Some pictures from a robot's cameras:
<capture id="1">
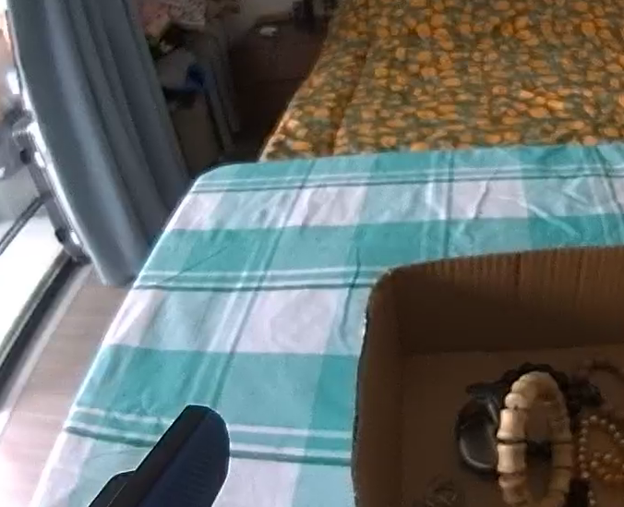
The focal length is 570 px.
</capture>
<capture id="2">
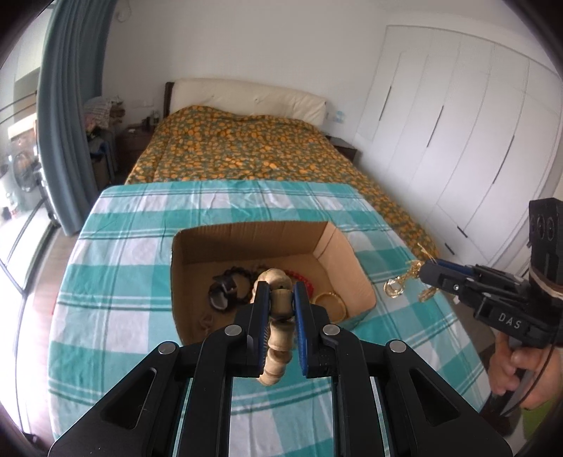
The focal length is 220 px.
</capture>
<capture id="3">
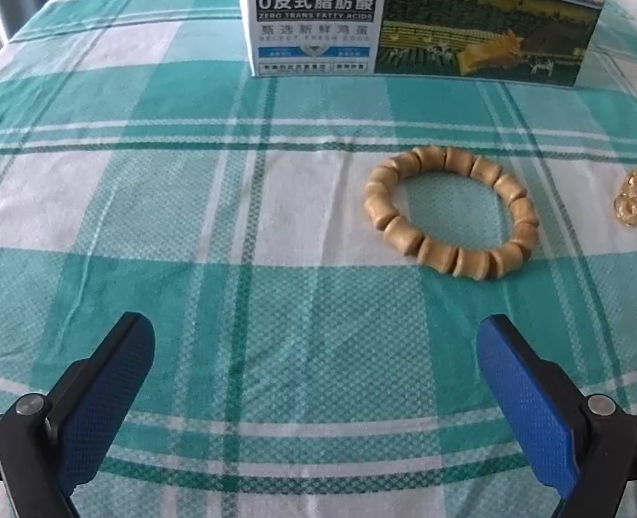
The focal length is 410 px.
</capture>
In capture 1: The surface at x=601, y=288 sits 1 foot from the camera.
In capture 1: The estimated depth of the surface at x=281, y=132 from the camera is 5 feet.
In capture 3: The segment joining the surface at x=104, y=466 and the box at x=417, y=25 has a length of 1 foot.
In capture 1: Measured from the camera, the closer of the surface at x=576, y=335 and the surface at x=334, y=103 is the surface at x=576, y=335.
